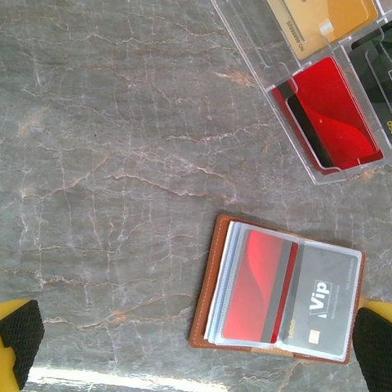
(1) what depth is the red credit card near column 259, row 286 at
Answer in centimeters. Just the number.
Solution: 25.8
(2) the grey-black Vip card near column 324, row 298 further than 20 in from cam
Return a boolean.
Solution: false
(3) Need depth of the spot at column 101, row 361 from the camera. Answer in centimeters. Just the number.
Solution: 22.2
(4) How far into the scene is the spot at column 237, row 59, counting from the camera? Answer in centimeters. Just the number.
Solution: 26.6
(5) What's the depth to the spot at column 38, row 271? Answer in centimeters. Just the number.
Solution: 20.7
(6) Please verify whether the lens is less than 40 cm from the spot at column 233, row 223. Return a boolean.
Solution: true
